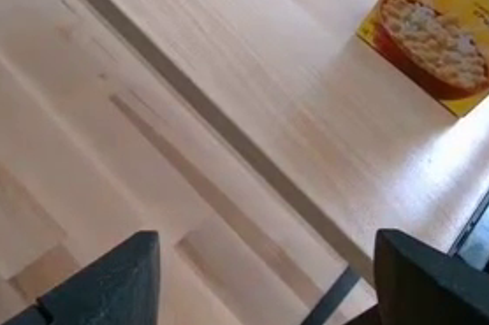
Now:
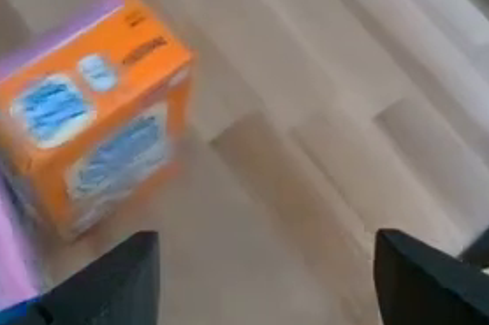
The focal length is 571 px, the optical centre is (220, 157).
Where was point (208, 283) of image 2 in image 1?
out of view
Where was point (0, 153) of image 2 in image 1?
out of view
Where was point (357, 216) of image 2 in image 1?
out of view
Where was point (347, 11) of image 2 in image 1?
[149, 143]
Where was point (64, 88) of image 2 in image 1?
out of view
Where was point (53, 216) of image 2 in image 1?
out of view
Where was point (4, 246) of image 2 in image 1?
out of view
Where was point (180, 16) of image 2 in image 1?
out of view
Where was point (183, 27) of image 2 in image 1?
out of view
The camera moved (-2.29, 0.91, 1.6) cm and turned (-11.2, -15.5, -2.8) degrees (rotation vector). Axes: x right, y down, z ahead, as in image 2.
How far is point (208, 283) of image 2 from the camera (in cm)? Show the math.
Match in image 1: out of view, so can't triangulate
Depth ≈ 30.0 cm
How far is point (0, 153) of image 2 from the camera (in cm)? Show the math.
Match in image 1: out of view, so can't triangulate
Depth ≈ 19.3 cm
